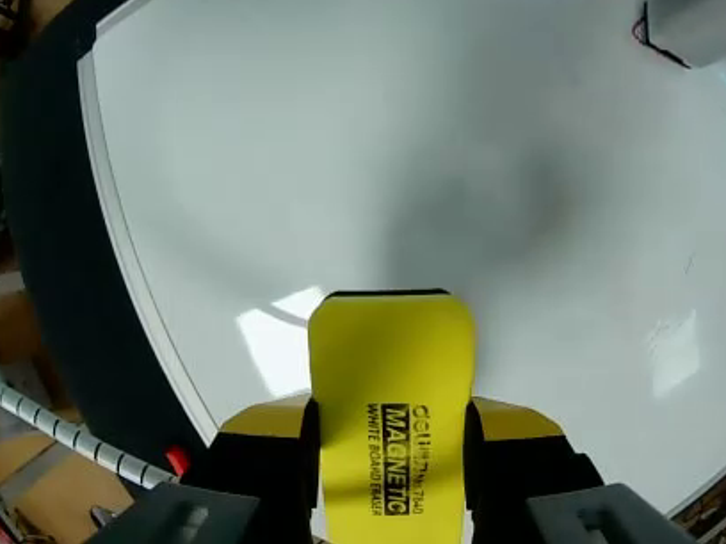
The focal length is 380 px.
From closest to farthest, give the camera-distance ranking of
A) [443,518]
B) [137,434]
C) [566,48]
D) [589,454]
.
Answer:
[443,518], [566,48], [589,454], [137,434]

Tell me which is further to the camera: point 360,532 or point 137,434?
point 137,434

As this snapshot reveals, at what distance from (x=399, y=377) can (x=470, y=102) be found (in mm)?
149

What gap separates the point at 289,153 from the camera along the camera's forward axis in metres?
0.188

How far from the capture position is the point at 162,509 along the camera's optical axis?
1.95 inches

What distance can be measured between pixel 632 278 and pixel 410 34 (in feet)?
0.637

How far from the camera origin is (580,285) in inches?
7.41

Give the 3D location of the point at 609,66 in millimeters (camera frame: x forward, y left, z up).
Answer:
(165, -148, 122)

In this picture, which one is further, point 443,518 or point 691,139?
point 691,139

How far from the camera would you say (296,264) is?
0.197m

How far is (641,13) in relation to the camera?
0.507 ft

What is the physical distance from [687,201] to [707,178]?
0.029 meters

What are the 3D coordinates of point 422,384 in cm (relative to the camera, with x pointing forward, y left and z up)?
(9.9, -1.6, -3.1)

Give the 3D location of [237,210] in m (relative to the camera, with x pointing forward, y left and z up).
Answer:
(0.194, 0.069, 0.032)

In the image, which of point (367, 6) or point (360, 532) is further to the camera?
point (367, 6)

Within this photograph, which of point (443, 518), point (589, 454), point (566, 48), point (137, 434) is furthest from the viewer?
point (137, 434)

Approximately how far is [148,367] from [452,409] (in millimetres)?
207

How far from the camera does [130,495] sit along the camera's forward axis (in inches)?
9.96

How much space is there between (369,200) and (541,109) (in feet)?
0.356

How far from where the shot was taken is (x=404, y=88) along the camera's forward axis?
178 mm

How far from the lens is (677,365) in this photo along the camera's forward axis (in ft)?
0.629

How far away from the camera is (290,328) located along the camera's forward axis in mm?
202

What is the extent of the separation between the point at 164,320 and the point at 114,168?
0.335ft
